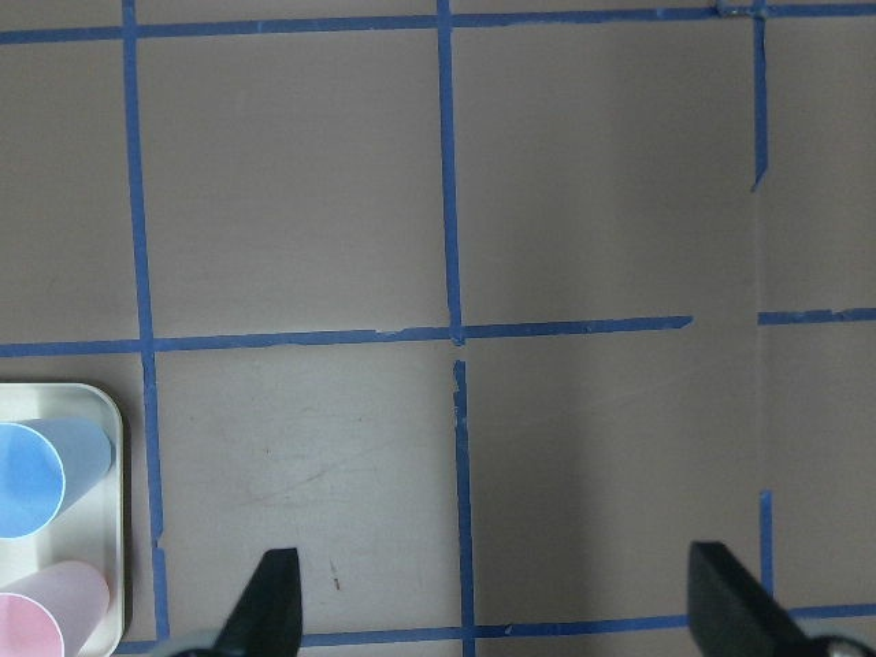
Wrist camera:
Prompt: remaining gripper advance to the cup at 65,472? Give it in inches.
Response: 10.3

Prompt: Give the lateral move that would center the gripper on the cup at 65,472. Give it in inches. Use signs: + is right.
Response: -10.5

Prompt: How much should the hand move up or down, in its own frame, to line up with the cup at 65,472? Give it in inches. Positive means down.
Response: 2.6

